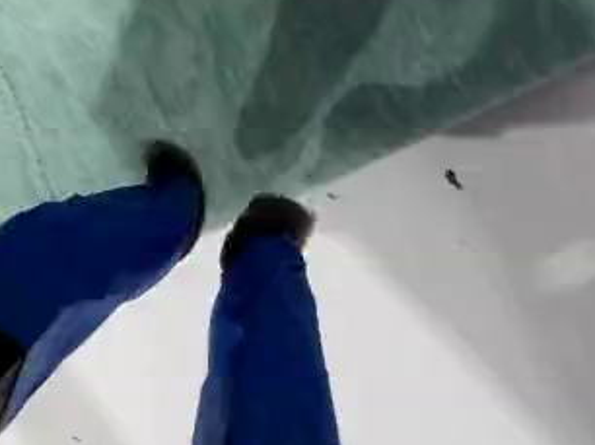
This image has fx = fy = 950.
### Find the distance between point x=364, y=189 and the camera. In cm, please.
17.8

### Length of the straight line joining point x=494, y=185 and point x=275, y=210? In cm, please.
4.1

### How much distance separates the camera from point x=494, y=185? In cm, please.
16.5

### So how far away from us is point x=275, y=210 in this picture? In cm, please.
18.3

